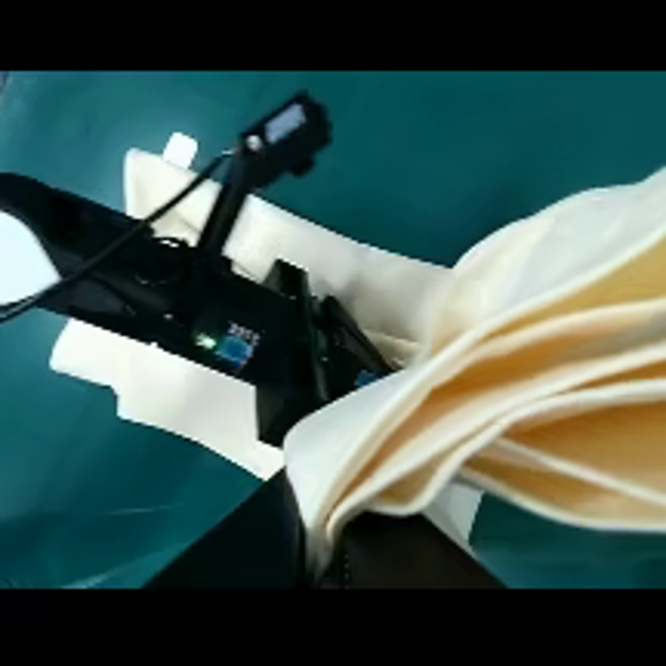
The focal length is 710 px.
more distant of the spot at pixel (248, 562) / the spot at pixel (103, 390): the spot at pixel (103, 390)
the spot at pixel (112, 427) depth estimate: 59.6 cm
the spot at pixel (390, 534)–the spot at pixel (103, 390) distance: 52.3 cm
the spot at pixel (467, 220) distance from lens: 50.9 cm
